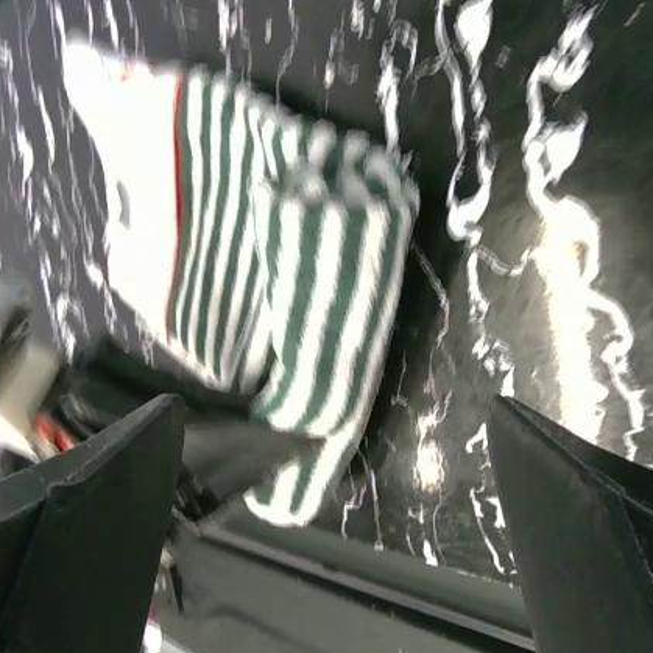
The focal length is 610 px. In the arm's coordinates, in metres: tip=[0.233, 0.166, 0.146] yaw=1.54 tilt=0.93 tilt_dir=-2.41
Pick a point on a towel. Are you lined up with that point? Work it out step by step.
Towel: pixel (295, 245)
Spot straight below the gripper: (567, 314)
Offset right in the picture ≈ -0.090 m
Offset up in the picture ≈ 0.027 m
Picture right, in the arm's axes = (cos(yaw), sin(yaw)) = (cos(1.54), sin(1.54)) = (0.031, 1.000)
Picture up, in the arm's axes = (-sin(yaw), cos(yaw)) = (-1.000, 0.031)
Move = offset right × picture right + offset up × picture up = -0.090 × (0.031, 1.000) + 0.027 × (-1.000, 0.031) = (-0.030, -0.089) m
New position = tip + move = (0.233, 0.166) + (-0.030, -0.089) = (0.203, 0.077) m
Length of the move = √((-0.030)² + (-0.089)²) = 0.094 m
Lined up (within 0.02 m)? 0.094 ≥ 0.02, so no
